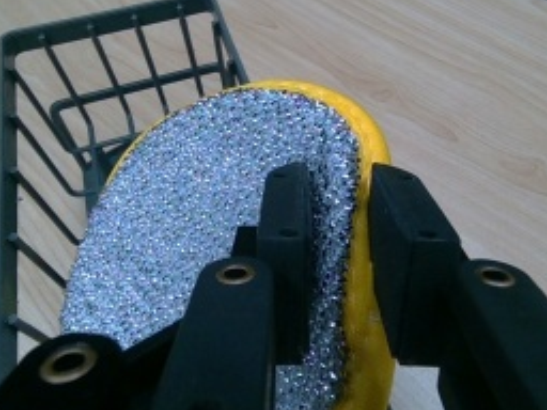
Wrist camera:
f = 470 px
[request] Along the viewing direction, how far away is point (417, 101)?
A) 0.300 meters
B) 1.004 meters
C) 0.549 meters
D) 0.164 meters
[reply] A) 0.300 meters
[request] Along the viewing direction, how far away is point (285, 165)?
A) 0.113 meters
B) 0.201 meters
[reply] A) 0.113 meters
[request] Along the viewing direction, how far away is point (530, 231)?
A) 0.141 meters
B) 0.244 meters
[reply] B) 0.244 meters
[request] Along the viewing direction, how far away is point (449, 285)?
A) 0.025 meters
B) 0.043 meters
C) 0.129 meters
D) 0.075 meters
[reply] D) 0.075 meters
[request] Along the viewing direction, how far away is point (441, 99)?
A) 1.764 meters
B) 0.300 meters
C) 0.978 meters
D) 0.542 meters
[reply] B) 0.300 meters
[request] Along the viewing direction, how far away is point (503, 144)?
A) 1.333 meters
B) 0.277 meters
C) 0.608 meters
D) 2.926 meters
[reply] B) 0.277 meters
